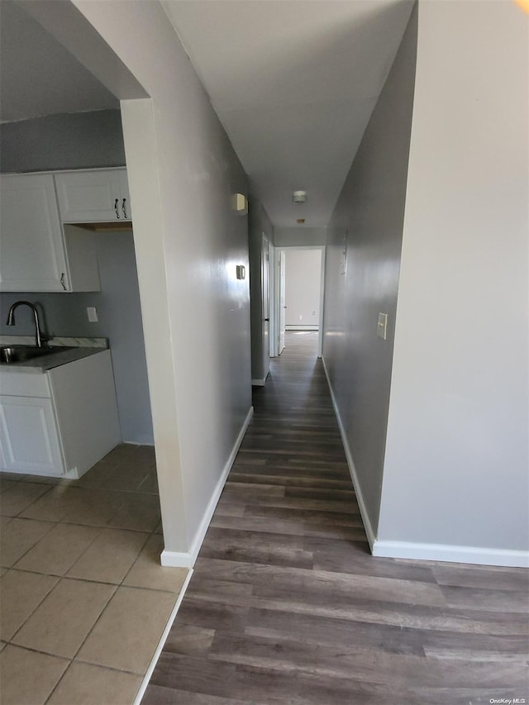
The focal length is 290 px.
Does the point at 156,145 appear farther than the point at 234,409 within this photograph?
No

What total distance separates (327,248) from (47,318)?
3962 millimetres

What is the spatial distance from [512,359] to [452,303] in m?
0.36

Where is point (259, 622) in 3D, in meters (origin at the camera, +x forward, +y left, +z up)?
(1.25, 0.02, -1.16)

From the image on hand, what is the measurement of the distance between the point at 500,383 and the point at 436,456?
44 centimetres

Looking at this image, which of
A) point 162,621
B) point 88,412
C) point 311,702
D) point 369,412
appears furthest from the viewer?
point 88,412

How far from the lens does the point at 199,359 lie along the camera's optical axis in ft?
5.17

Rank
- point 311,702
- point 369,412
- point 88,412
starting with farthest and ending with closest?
point 88,412, point 369,412, point 311,702

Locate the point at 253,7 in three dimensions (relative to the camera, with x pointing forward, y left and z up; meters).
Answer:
(1.08, 0.04, 1.28)

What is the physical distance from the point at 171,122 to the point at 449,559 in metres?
2.45

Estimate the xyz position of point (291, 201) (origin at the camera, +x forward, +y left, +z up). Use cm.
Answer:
(359, -33, 187)

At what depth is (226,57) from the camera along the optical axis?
132cm

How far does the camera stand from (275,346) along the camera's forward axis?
5.86 meters

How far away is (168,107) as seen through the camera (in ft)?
3.84

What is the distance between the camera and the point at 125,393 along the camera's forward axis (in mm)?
2521

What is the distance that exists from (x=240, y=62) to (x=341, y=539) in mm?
2493

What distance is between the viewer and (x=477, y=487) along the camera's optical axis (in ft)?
4.61

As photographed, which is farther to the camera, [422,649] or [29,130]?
[29,130]

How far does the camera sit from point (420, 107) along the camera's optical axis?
3.58ft

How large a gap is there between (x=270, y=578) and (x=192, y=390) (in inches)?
39.5

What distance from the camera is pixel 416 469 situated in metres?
1.42

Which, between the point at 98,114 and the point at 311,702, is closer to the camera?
the point at 311,702

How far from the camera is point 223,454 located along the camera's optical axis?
7.00 ft
